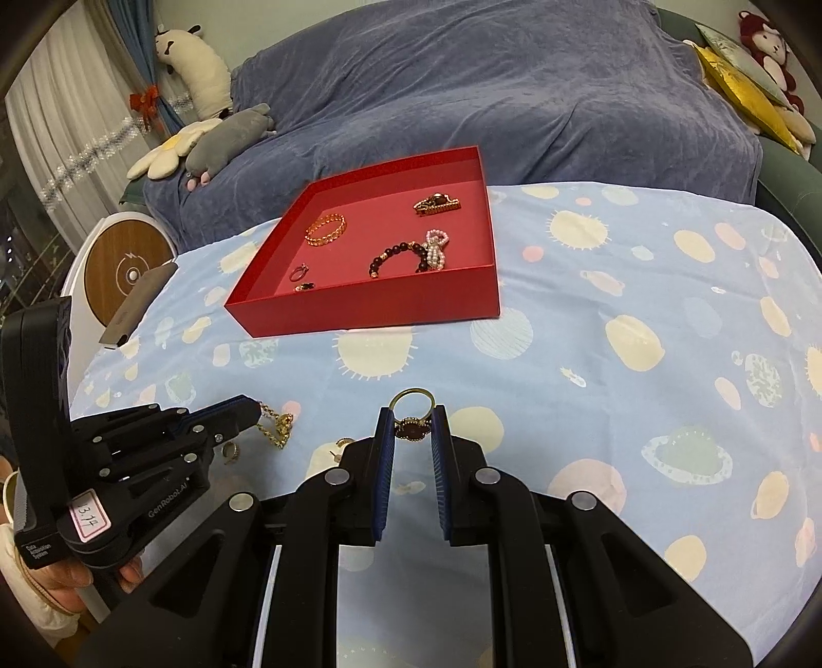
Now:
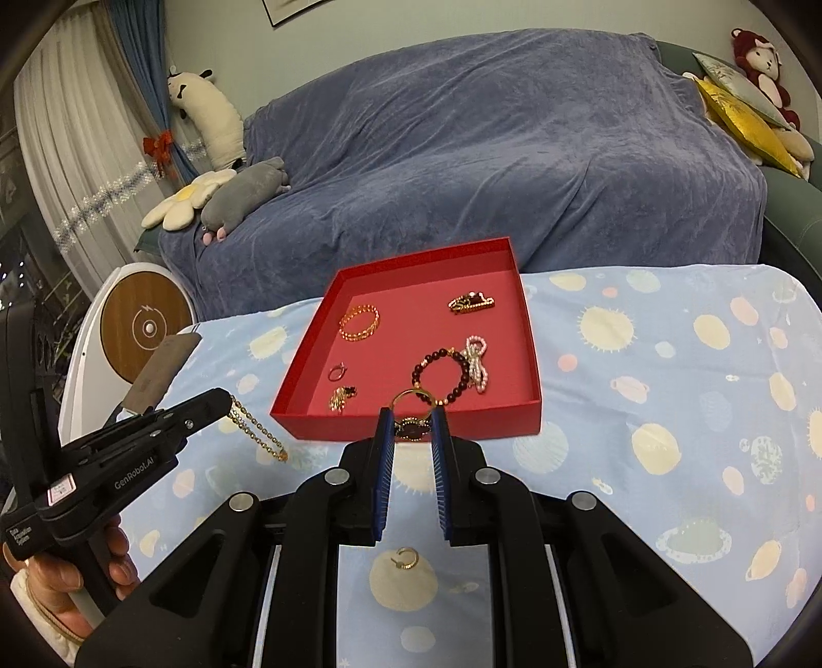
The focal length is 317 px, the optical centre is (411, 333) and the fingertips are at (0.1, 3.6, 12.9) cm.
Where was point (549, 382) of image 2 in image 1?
[512, 271]
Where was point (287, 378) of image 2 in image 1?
[245, 276]
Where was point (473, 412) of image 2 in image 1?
[422, 279]
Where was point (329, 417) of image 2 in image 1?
[282, 302]
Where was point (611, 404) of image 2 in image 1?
[580, 293]
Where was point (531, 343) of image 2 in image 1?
[490, 227]
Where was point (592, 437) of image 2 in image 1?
[560, 325]
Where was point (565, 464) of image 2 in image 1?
[530, 351]
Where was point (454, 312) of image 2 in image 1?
[419, 213]
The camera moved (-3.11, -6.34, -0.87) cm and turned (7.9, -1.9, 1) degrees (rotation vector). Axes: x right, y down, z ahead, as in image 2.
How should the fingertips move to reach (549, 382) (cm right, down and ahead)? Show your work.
In image 1: (512, 271)
Lens distortion: too large to triangulate
Estimated depth ≈ 26.8 cm
Right of the camera ≈ 12.6 cm
Down from the camera ≈ 4.4 cm
Offset = (right, down, depth) − fingertips = (12.6, 4.4, 26.8) − (0.1, 3.6, 12.9) = (12.5, 0.8, 13.9) cm
Between the fingers? no
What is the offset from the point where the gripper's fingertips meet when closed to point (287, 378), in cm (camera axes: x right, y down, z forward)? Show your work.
In image 1: (245, 276)
Lens distortion: too large to triangulate
Estimated depth ≈ 30.5 cm
Right of the camera ≈ -12.7 cm
Down from the camera ≈ 4.6 cm
Offset = (right, down, depth) − fingertips = (-12.7, 4.6, 30.5) − (0.1, 3.6, 12.9) = (-12.8, 1.0, 17.6) cm
Between the fingers? no
